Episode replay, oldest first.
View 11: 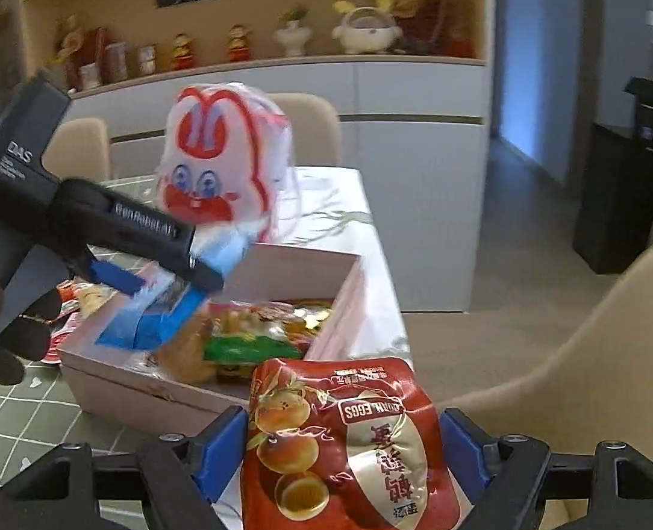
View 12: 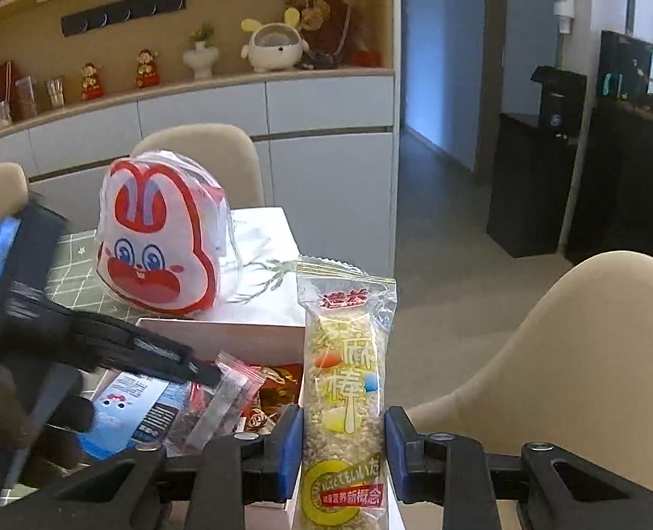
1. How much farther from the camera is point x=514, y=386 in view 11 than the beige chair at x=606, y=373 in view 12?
0.182 metres
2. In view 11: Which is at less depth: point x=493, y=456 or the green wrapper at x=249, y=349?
point x=493, y=456
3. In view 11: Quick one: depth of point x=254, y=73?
1.371 metres
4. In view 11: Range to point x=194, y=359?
0.338 metres
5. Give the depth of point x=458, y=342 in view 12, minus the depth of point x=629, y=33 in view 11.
-0.312 metres
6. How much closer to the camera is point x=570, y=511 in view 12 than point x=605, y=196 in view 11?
1.803 metres
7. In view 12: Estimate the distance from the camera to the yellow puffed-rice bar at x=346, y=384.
0.135 metres
